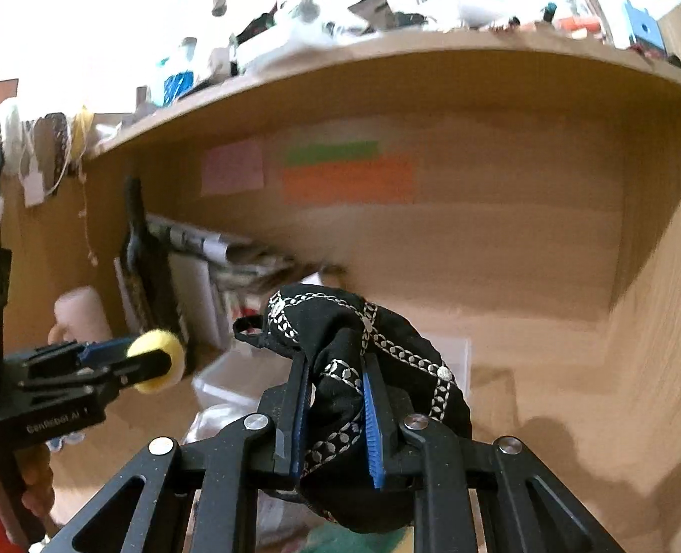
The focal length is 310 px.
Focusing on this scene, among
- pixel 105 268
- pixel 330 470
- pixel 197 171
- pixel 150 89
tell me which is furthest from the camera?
pixel 197 171

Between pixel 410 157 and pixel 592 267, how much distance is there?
31.0 cm

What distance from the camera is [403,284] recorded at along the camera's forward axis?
0.456 metres

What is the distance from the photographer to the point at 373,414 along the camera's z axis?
0.082 meters

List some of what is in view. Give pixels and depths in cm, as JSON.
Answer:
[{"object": "pouch", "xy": [397, 374], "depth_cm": 11.5}]

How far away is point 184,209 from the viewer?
0.564 m

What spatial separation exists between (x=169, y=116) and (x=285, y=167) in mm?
230

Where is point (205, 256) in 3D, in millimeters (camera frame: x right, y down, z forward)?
(-193, -29, 410)

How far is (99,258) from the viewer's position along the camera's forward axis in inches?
15.53

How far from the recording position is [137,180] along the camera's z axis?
0.325 m

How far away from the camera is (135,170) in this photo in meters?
0.450

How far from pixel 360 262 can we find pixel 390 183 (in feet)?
0.423

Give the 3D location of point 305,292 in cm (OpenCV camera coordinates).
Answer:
(-1.5, 0.7, 13.3)

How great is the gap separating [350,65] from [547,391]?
0.414 m

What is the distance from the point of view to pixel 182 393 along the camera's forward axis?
0.365 meters

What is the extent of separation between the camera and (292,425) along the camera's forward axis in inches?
2.91

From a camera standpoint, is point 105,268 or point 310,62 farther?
point 105,268

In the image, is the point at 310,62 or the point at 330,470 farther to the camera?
the point at 310,62
